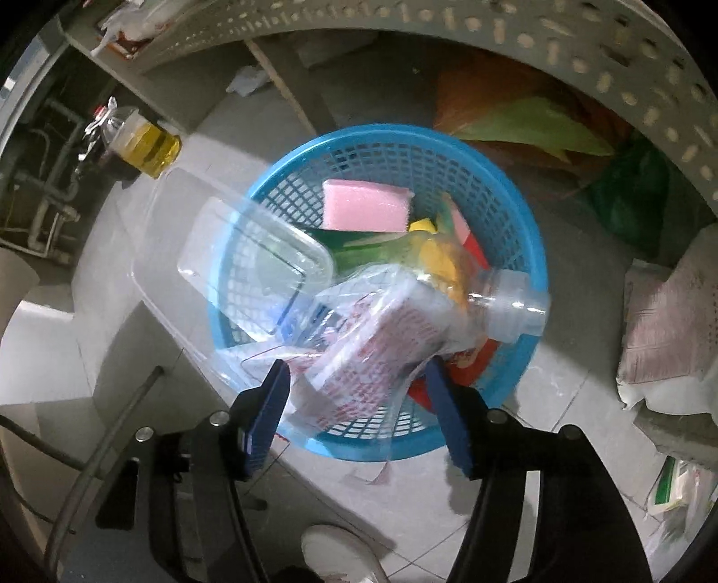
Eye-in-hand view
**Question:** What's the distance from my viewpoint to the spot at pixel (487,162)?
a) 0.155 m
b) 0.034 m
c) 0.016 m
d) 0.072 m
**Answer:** a

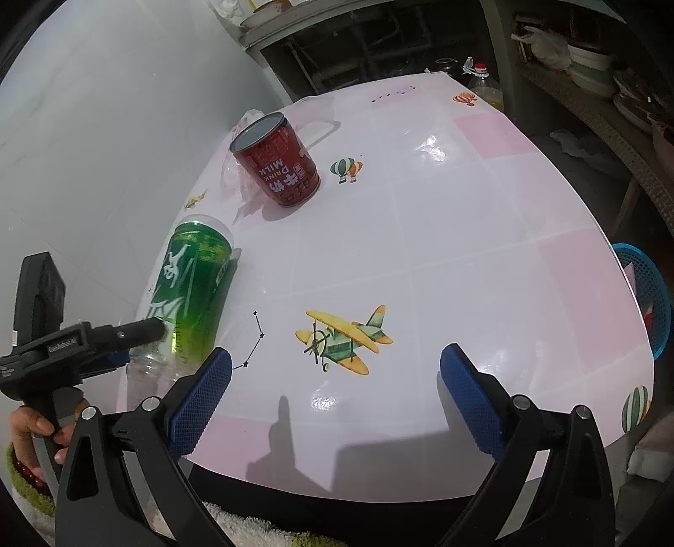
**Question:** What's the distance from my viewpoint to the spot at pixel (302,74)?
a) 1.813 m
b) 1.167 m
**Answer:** b

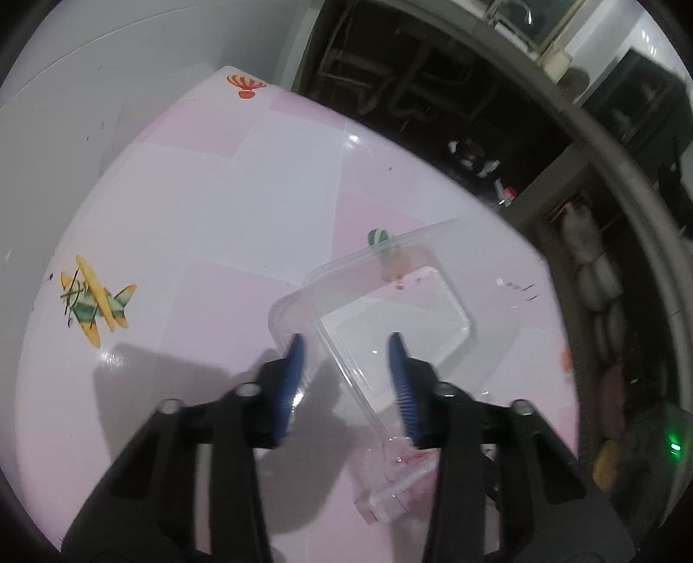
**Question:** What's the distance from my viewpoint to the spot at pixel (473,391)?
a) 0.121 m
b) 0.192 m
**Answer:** b

